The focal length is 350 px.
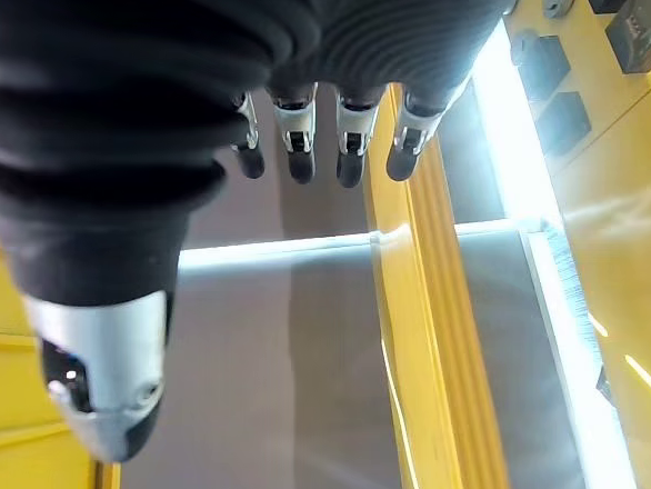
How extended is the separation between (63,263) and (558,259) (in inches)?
38.32

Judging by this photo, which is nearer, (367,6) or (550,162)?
(367,6)

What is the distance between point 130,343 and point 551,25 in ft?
3.304

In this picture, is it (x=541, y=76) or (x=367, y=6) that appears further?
(x=541, y=76)

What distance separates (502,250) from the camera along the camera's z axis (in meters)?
0.948

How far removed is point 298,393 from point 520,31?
1.027 m

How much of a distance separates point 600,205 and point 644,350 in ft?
0.939

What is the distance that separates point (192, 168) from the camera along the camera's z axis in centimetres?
6.1

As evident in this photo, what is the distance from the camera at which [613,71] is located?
655 mm

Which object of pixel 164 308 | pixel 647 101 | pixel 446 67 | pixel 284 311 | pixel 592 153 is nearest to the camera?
pixel 164 308

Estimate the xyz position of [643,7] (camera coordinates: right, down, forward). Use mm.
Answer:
(476, -355, 551)

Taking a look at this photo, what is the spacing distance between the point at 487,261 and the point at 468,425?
700 millimetres

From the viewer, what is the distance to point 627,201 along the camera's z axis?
26.50 inches

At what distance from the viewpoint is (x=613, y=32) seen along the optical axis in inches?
23.85

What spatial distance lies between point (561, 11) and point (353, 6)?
927 mm

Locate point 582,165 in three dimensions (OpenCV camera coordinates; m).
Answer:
(0.523, -0.161, 0.751)

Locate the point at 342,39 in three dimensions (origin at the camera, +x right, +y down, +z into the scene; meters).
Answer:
(0.004, -0.046, 0.082)

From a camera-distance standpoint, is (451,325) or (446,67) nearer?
(446,67)

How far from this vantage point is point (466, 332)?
13.44 inches

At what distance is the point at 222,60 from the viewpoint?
0.056m

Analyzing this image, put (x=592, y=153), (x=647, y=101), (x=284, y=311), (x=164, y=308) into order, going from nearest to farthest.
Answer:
(x=164, y=308) → (x=647, y=101) → (x=592, y=153) → (x=284, y=311)

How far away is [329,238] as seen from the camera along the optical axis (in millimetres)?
984

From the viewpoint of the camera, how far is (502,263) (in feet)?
3.076
